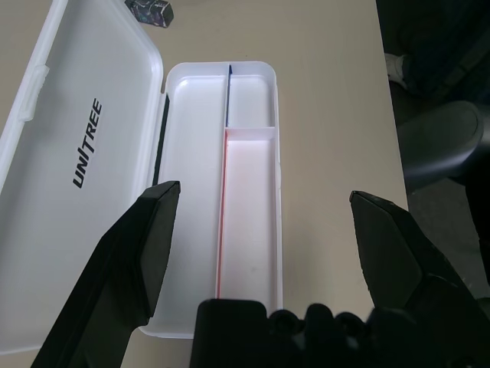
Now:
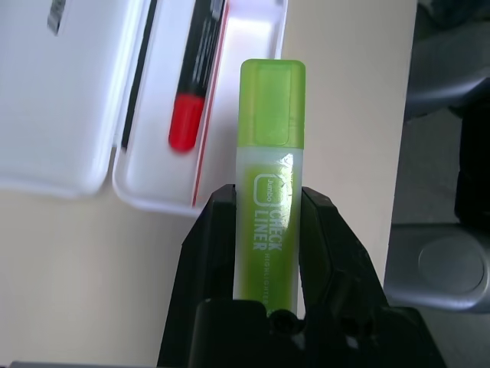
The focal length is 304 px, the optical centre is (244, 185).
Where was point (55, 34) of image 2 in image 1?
[80, 187]
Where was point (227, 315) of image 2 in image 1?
on the gripper
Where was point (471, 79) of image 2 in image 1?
[462, 151]
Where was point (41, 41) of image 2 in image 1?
[67, 197]
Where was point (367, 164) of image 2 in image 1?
hidden
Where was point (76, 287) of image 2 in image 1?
out of view
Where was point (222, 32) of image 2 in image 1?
[224, 154]
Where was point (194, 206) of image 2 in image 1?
hidden
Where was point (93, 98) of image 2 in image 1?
hidden
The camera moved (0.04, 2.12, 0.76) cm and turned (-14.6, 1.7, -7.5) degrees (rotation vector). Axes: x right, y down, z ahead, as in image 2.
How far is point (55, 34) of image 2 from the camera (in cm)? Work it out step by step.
Same point in image 1: (80, 187)
Lens distortion: small
Corrected for the turn = (80, 187) rotated by (14.6, -1.7, 7.5) degrees = (67, 84)
Disparity in y = 84 - 34 = 50 px
Pixels from centre = 84 - 185 = -101 px
Depth = (focal length * move down - pixels from centre * move ahead) / disparity = (304 * 2.12 - (-101) * 0.76) / 50 = (644.48 - (-76.76)) / 50 = 721.24 / 50 = 14.4 cm
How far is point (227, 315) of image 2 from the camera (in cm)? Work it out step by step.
Same point in image 1: it moves with the camera, so can't triangulate
Depth by eye ~ 6.0 cm
